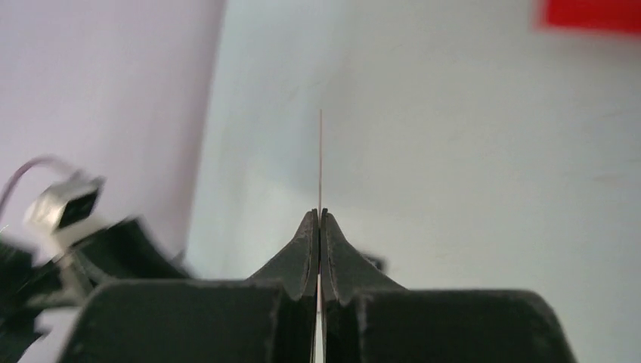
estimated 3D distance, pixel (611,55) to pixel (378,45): 9.2 in
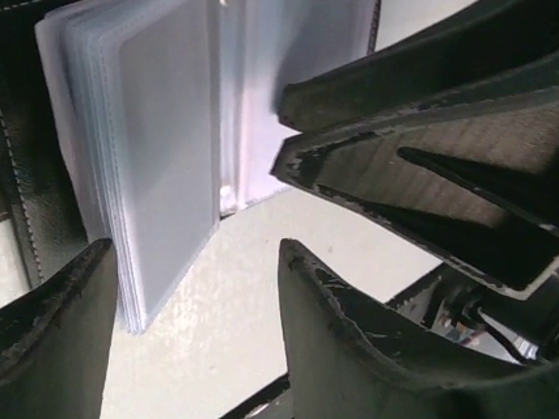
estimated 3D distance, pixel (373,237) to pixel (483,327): 10.3 in
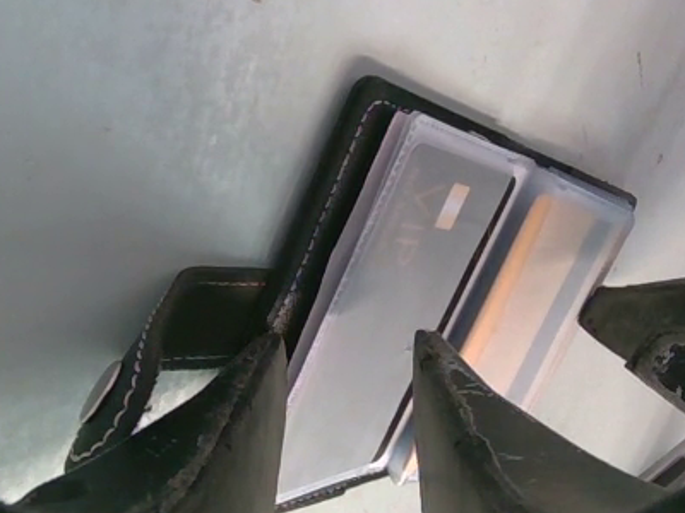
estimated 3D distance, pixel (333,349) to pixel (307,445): 1.1 in
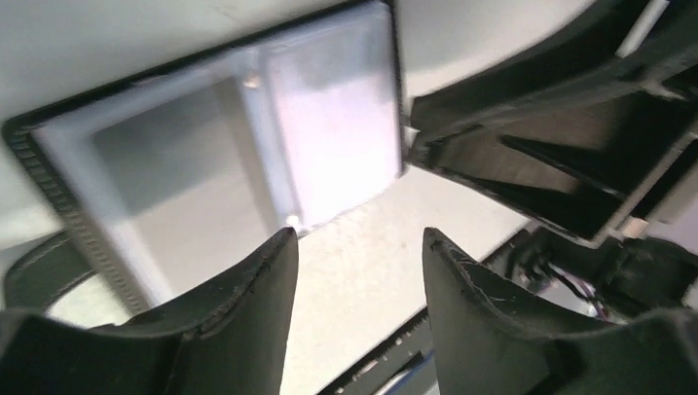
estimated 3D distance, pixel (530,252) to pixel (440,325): 14.9 in
